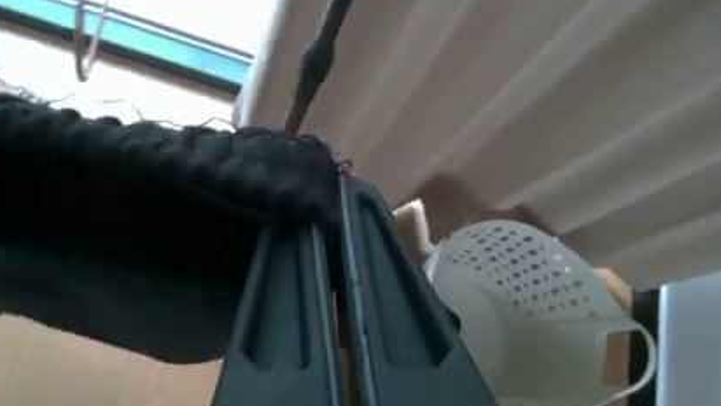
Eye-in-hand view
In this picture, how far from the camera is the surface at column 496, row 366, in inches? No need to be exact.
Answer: Approx. 54 in.
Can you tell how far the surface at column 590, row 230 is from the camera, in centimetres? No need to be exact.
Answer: Approx. 125 cm.
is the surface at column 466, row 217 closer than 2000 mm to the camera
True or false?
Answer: True.
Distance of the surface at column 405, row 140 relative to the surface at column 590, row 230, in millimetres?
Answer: Approx. 467 mm.
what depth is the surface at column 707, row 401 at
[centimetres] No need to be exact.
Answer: Approx. 128 cm.
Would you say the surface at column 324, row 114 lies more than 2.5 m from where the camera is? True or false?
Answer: False.
